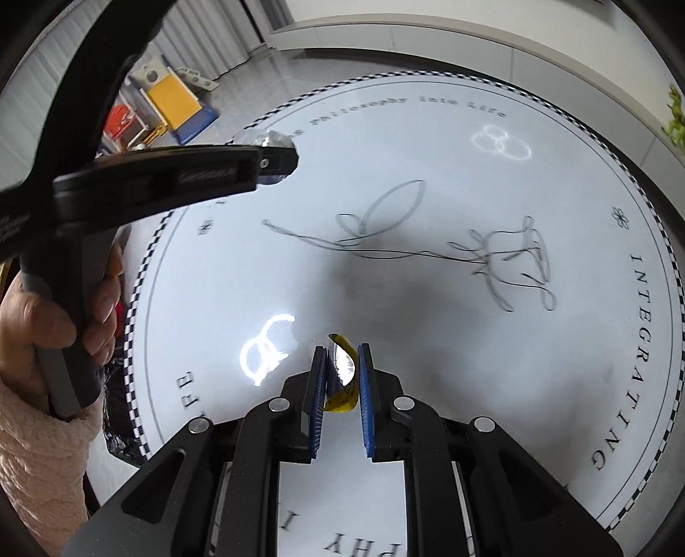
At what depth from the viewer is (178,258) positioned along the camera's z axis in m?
0.281

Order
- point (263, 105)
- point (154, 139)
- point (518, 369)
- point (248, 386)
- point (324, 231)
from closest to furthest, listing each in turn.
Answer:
point (518, 369) < point (248, 386) < point (324, 231) < point (263, 105) < point (154, 139)

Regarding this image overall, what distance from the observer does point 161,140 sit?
1643 mm

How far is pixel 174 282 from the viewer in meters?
0.267

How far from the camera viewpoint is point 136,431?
0.202m

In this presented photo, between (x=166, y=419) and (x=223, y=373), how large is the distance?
9.5 cm

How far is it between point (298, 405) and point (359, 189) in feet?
0.710

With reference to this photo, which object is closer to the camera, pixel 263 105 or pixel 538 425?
pixel 538 425

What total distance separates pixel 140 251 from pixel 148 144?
1685mm

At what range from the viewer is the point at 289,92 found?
1254 millimetres

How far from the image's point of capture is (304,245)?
0.236 m

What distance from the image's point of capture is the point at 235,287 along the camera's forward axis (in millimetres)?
239

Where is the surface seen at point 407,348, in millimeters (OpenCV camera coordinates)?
(47, 42, 180)

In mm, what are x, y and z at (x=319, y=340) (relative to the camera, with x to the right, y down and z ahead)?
(-17, 39, 199)

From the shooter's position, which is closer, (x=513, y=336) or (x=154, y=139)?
(x=513, y=336)

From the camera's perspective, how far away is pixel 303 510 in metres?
0.145

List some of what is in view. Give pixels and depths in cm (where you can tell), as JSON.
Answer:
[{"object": "clear cup", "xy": [256, 138]}, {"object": "table", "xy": [450, 364], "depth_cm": 16.7}, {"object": "black bag", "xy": [115, 428]}]

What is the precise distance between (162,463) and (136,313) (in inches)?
12.30
